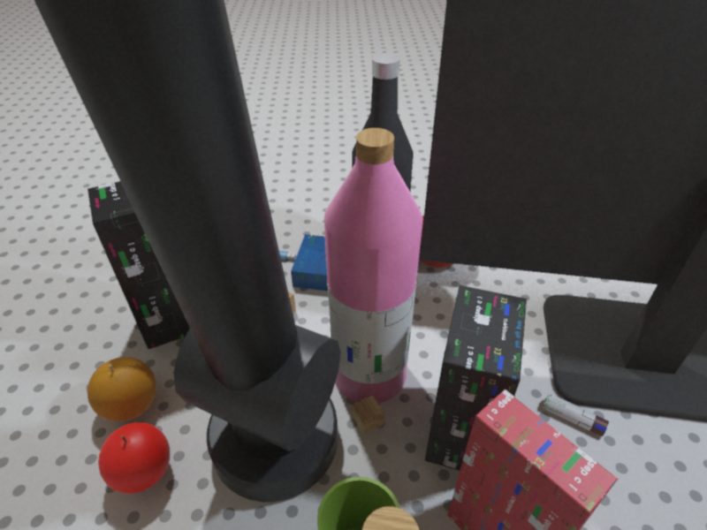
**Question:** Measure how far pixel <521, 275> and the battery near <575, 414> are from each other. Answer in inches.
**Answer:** 9.3 inches

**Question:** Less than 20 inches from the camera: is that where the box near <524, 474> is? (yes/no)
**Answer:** Yes

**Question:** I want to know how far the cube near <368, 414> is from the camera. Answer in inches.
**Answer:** 21.5 inches

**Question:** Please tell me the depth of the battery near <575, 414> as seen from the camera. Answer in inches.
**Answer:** 21.9 inches

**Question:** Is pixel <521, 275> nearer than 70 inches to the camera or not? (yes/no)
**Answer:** Yes

